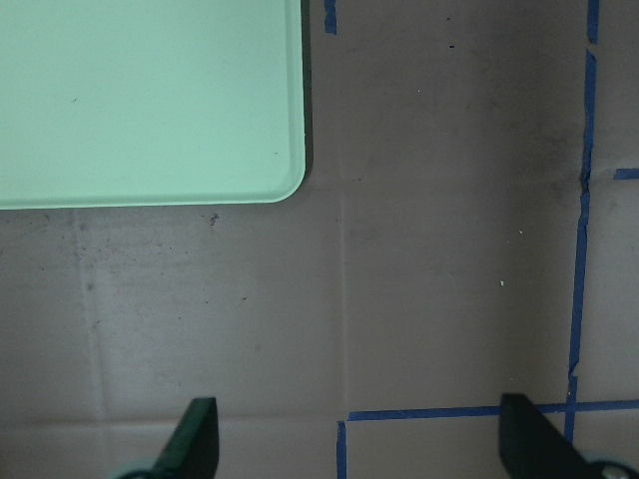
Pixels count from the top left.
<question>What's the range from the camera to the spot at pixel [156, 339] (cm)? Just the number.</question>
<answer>45.6</answer>
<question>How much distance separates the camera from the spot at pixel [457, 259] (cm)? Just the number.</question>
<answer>44.9</answer>
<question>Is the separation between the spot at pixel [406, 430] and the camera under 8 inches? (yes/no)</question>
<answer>No</answer>
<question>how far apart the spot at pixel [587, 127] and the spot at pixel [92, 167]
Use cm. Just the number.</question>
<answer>46.2</answer>
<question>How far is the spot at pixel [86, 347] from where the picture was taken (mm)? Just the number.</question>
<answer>456</answer>
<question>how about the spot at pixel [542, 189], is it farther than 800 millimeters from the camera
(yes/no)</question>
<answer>No</answer>
